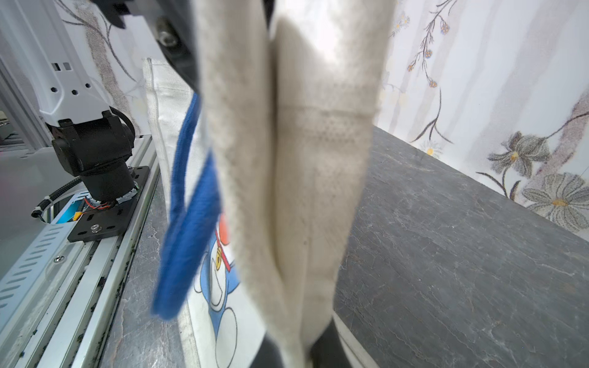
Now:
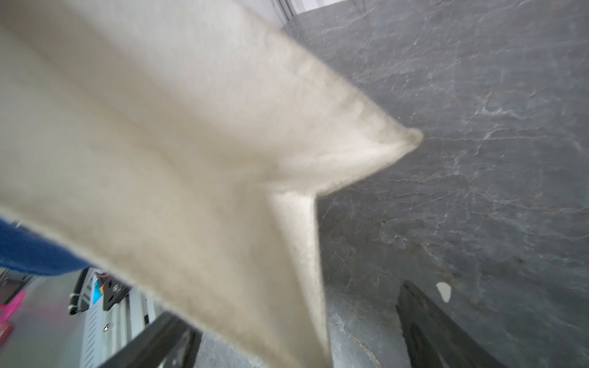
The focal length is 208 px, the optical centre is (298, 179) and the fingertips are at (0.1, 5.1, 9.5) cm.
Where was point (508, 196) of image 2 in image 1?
out of view
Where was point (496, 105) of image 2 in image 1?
[501, 336]
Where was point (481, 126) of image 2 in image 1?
[484, 345]
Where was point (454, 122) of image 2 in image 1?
[463, 322]
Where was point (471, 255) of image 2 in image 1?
out of view
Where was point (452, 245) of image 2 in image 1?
out of view
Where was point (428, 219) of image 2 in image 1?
out of view
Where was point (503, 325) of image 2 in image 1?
out of view
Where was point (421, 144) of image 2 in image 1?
[429, 320]
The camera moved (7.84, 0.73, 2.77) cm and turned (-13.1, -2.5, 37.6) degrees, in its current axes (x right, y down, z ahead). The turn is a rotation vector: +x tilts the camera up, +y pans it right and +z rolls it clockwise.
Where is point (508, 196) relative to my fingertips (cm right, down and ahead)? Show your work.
Match in image 1: out of view, so can't triangulate
Estimated depth ≈ 16.7 cm
Right of the camera = (x - centre x) * depth / focal length = (508 - 298) * 16.7 / 208 = 16.9 cm
Down from the camera = (y - centre y) * depth / focal length = (196 - 179) * 16.7 / 208 = 1.4 cm
Offset = (right, down, depth) - fingertips = (16.9, 1.4, 16.7) - (0.1, 5.1, 9.5) = (16.8, -3.7, 7.2) cm
Between the fingers? no
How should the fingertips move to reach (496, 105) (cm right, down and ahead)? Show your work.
Match in image 1: (501, 336)
Lens distortion: small, but non-square pixels can throw off triangulation
Estimated depth ≈ 21.0 cm
Right of the camera ≈ 20.0 cm
Down from the camera ≈ -6.9 cm
Offset = (right, down, depth) - fingertips = (20.0, -6.9, 21.0) - (0.1, 5.1, 9.5) = (19.9, -12.0, 11.5) cm
Between the fingers? no
